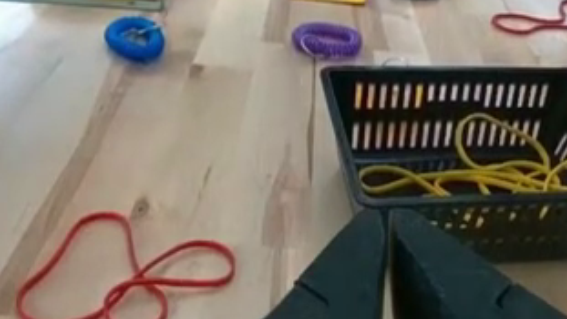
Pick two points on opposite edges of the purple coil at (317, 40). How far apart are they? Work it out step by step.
Actual size ~ 5.5 cm
Opposite edges: (292, 40), (361, 40)
Apparent size = 361 - 292 = 69 px
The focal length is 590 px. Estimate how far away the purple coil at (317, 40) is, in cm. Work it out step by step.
Depth = focal length * actual size / apparent size = 590 * 5.5 / 69 = 47.0 cm
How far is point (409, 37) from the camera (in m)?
0.50
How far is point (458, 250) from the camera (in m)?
0.09
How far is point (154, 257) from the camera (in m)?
0.27
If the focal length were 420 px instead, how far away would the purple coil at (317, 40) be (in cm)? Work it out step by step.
Depth = focal length * actual size / apparent size = 420 * 5.5 / 69 = 33.5 cm
